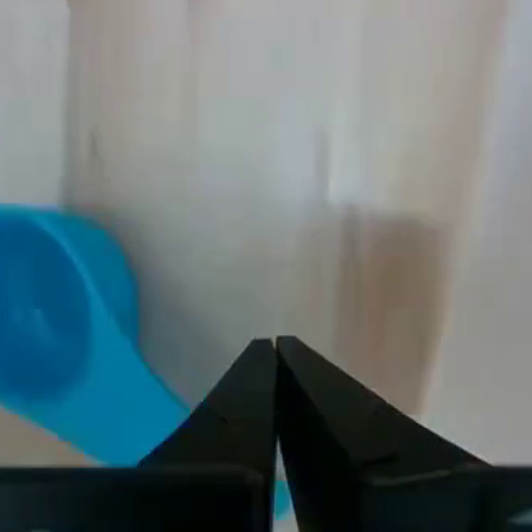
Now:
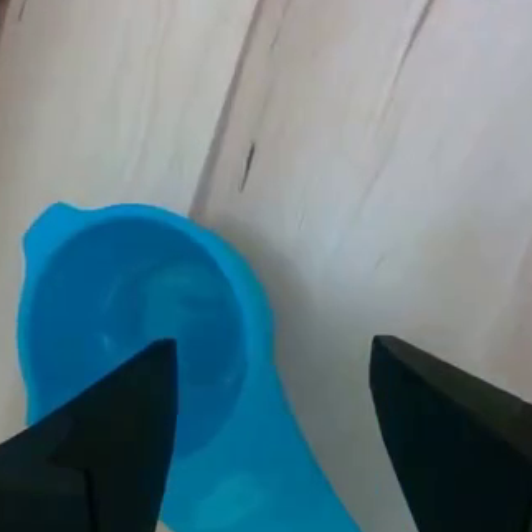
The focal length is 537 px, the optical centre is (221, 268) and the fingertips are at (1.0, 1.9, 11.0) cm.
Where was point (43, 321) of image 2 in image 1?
out of view
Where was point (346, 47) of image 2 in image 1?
[142, 39]
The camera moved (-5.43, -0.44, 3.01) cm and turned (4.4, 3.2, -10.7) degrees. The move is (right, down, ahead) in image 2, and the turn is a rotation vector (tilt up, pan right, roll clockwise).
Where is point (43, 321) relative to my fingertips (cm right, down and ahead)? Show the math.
Same point in image 1: out of view, so can't triangulate
Depth by eye ≈ 14.5 cm
Right of the camera = (x - centre x) · depth / focal length = (43 - 221) · 14.5 / 537 = -4.8 cm
Down from the camera = (y - centre y) · depth / focal length = (321 - 268) · 14.5 / 537 = 1.4 cm
Offset = (right, down, depth) - fingertips = (-4.8, 1.4, 14.5) - (1.0, 1.9, 11.0) = (-5.8, -0.5, 3.5) cm
Would closing now pinch that exact spot? no
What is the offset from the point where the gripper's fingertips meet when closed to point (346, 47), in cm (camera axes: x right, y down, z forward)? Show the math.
Same point in image 1: (142, 39)
Lens distortion: small
Corrected for the turn = (142, 39) rotated by (-4.4, -3.2, 10.7) degrees = (153, 72)
Shift in x = 153 - 346 = -193 px
Pixels from centre = 153 - 221 = -68 px
Depth = (focal length · move right - pixels from centre · move ahead) / shift = (537 · (-5.43) - (-68) · 3.01) / (-193) = (-2915.91 - (-204.68)) / (-193) = -2711.23 / (-193) = 14.0 cm
Right of the camera = (x - centre x) · depth / focal length = (346 - 221) · 14.0 / 537 = 3.3 cm
Down from the camera = (y - centre y) · depth / focal length = (47 - 268) · 14.0 / 537 = -5.8 cm
Offset = (right, down, depth) - fingertips = (3.3, -5.8, 14.0) - (1.0, 1.9, 11.0) = (2.3, -7.7, 3.0) cm
Would closing now pinch that exact spot? no
